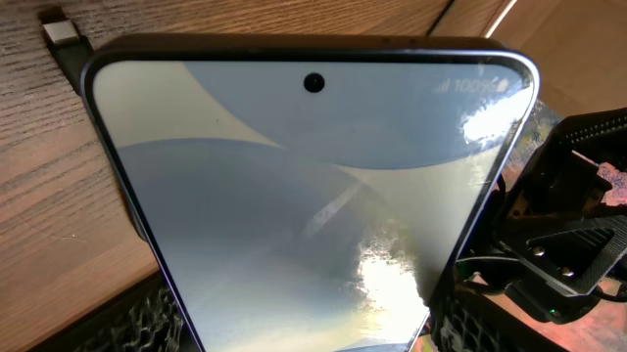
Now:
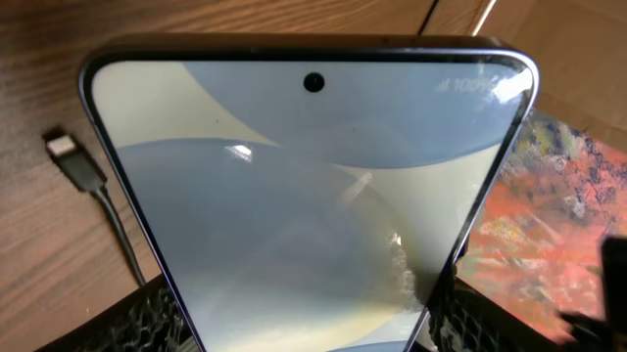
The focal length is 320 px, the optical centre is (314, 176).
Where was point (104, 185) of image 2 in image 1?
hidden
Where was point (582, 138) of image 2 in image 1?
hidden
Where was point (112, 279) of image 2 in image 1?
[102, 205]
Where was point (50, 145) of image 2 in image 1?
[47, 27]
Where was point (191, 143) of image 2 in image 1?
moved
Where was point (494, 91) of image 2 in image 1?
moved
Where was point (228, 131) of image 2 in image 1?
moved
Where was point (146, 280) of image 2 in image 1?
hidden
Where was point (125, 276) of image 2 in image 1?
[117, 205]
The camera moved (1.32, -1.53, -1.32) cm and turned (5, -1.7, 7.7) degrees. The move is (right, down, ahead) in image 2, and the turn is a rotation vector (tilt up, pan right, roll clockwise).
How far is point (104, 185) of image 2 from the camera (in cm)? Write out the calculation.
In image 1: hidden, so can't triangulate
Depth by eye ≈ 15.1 cm
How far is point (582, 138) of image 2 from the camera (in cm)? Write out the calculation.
In image 1: hidden, so can't triangulate
Depth by eye ≈ 73.0 cm
